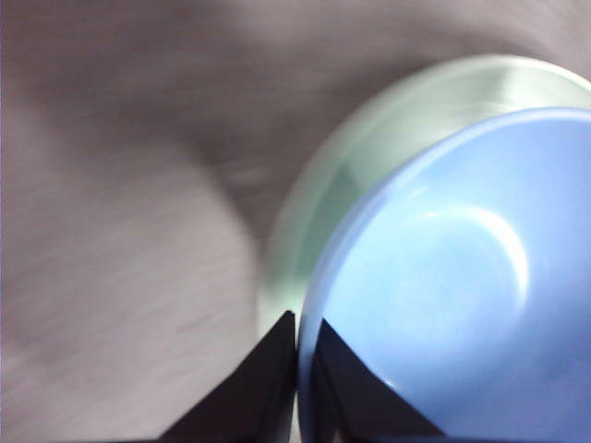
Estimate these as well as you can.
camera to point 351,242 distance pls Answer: 12.5 cm
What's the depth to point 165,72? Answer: 16.9 cm
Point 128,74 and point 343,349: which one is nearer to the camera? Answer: Point 343,349
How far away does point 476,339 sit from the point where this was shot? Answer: 17.8 cm
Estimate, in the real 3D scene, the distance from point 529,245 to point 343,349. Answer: 11.3 cm
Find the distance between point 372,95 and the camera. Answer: 19.0 cm
